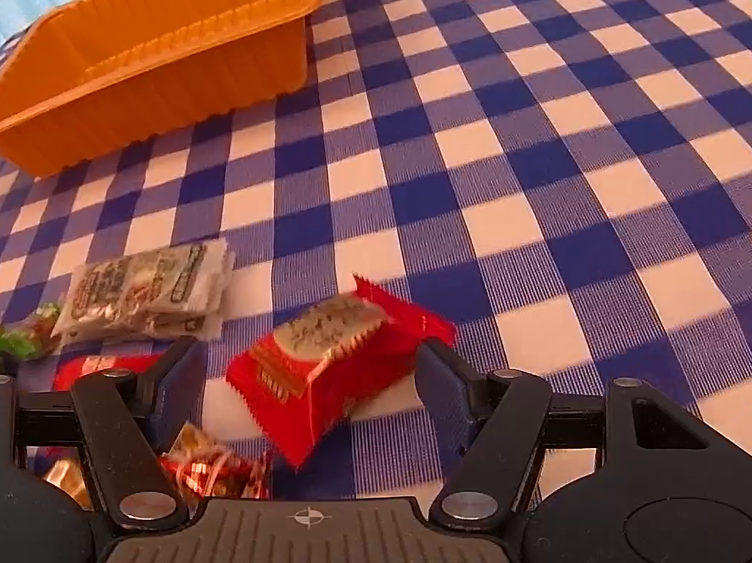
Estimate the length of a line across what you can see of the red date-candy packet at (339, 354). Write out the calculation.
True span ≈ 3.6 cm
Edges: (305, 311), (372, 396)
Span in pixels = √((372 - 305)² + (396 - 311)²) = 108 px
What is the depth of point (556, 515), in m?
0.05
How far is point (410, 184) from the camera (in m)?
0.25
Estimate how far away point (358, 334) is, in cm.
16.6
